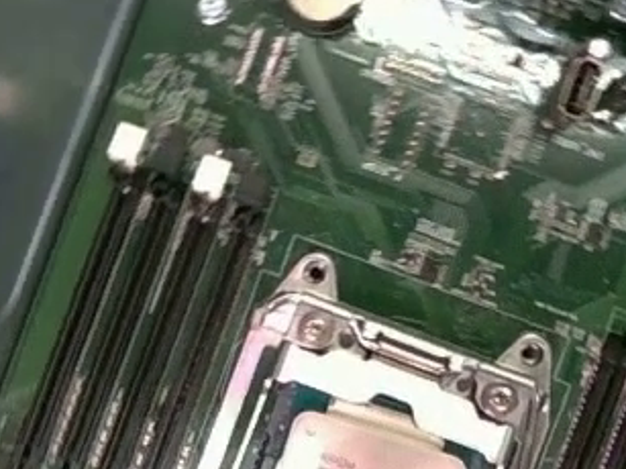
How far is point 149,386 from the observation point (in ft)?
0.640

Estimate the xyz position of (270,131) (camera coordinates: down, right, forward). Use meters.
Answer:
(-0.025, -0.011, 0.199)

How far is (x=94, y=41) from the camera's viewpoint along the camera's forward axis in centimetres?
18.5

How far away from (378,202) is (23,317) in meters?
0.092

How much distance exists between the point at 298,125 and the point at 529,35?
6.1 centimetres

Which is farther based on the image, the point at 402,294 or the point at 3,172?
the point at 402,294

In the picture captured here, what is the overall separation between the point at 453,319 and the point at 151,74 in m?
0.095

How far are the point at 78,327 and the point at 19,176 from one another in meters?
0.042

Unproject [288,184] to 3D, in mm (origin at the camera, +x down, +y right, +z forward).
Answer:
(-12, -6, 199)

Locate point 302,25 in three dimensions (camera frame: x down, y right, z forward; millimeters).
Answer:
(-51, -3, 200)

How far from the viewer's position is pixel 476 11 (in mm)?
201

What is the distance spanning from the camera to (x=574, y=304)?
19.7cm

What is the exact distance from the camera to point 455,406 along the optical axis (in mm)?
190

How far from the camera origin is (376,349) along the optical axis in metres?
0.192

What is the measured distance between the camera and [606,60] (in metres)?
0.190

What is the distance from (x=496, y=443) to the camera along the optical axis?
0.190 m

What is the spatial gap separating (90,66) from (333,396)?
0.095m

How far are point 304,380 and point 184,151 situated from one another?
2.35 inches

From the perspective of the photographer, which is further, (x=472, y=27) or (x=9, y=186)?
(x=472, y=27)

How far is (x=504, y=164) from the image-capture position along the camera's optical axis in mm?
199

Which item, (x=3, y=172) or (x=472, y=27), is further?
(x=472, y=27)
